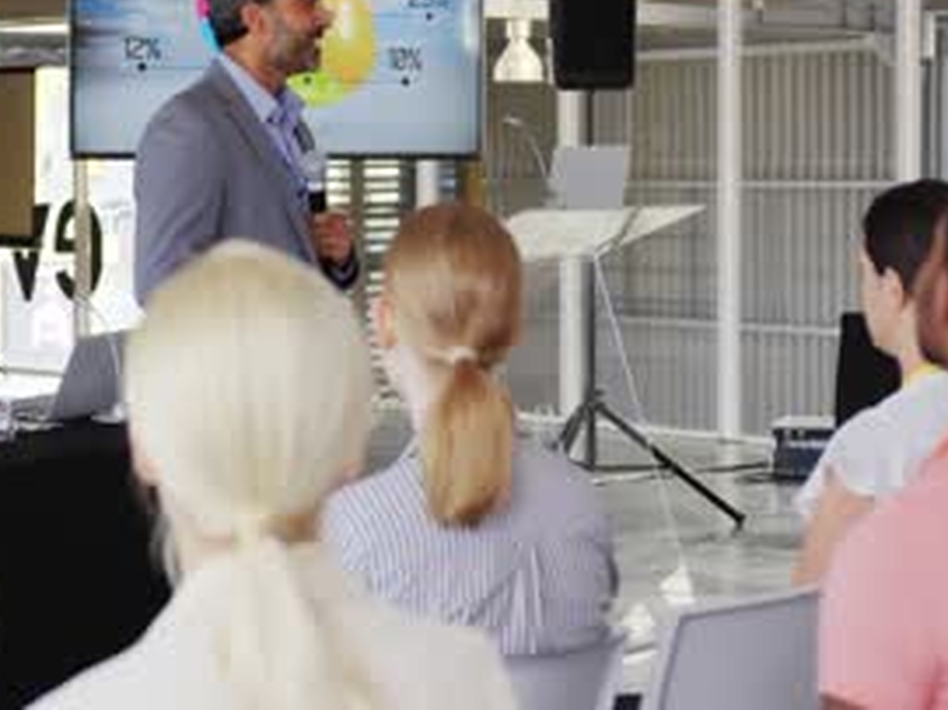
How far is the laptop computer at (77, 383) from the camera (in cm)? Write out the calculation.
Edge pixels: (12, 401), (120, 401)
Real size ≈ 26.3 cm
Apparent size = 120 − 12 = 108 px
Focal length ≈ 2180 px
Distance = focal length × real size / apparent size = 2180 × 26.3 / 108 = 530.9 cm
